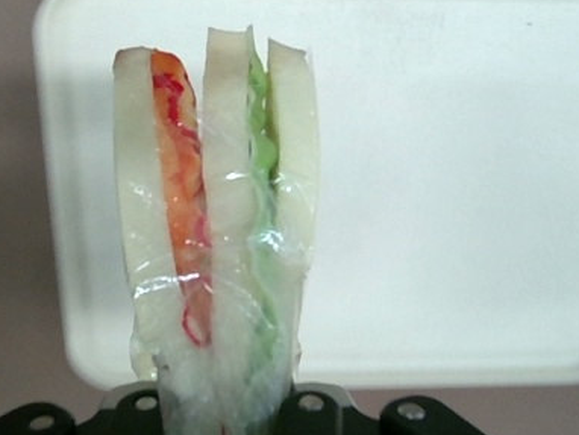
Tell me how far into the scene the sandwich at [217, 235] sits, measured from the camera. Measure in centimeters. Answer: It's roughly 12.1 cm from the lens.
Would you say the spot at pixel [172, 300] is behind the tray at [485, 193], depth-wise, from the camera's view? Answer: no
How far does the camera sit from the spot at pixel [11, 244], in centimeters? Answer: Roughly 37.6 cm.
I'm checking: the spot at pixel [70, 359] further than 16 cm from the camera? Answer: yes
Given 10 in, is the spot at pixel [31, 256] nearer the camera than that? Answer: no
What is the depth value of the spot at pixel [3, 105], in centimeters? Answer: It's about 34.2 cm away.
